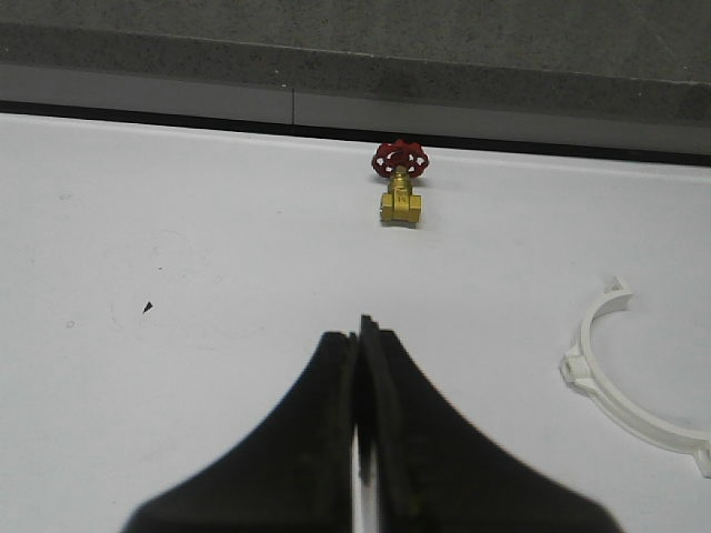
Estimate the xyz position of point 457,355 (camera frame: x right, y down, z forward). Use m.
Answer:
(0.072, 0.081, 0.389)

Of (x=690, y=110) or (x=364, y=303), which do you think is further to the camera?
(x=690, y=110)

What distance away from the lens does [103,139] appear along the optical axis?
0.53 metres

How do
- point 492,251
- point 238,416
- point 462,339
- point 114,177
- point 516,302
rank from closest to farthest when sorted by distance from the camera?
point 238,416
point 462,339
point 516,302
point 492,251
point 114,177

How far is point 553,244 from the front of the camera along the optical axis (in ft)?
1.56

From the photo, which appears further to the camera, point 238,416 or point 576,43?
point 576,43

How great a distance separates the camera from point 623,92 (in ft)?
1.67

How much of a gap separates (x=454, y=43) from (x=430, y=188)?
14.0 cm

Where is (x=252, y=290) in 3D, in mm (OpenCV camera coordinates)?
(-79, 37, 416)

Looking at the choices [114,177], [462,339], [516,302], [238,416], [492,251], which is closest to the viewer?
[238,416]

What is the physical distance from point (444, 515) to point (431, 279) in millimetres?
385

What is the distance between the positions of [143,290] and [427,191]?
0.26 m

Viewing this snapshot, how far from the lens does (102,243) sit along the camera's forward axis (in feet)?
1.44

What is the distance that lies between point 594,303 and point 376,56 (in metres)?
0.28

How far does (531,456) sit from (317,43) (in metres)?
0.38

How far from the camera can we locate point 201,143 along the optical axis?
541 mm

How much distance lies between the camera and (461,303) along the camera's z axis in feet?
1.39

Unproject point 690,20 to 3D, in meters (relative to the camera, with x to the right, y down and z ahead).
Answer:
(0.367, -0.243, 0.602)

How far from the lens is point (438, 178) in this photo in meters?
0.53

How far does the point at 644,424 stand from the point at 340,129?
0.38 m

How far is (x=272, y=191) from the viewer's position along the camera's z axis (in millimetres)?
499

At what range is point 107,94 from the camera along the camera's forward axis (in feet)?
1.78

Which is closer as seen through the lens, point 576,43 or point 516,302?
point 516,302
